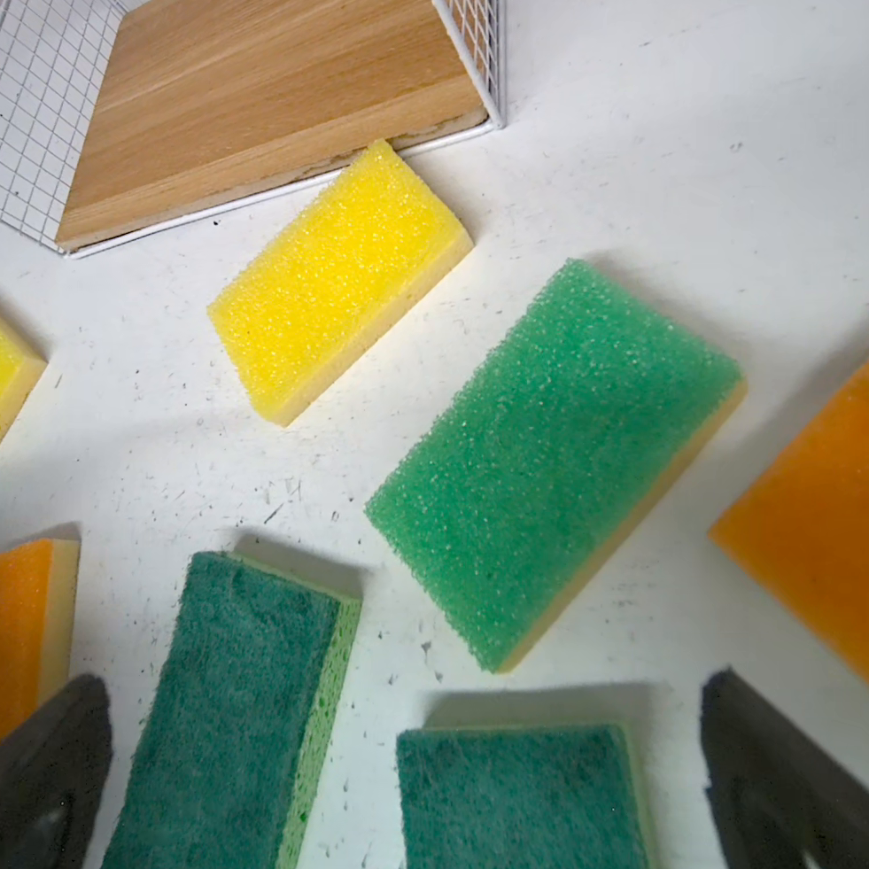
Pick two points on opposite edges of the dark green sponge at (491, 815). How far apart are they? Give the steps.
True size ≈ 6.8 cm
Endpoints: (402, 818), (638, 812)
Apparent size = √((638 − 402)² + (818 − 812)²) = 236 px
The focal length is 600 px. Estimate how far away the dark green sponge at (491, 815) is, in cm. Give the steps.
Distance from the camera = focal length × true size ÷ apparent size = 600 × 6.8 ÷ 236 = 17.3 cm
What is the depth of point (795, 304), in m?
0.195
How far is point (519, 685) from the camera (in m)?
0.195
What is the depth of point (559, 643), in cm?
19.3
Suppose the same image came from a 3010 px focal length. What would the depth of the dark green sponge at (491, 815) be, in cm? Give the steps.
Distance from the camera = focal length × true size ÷ apparent size = 3010 × 6.8 ÷ 236 = 86.7 cm
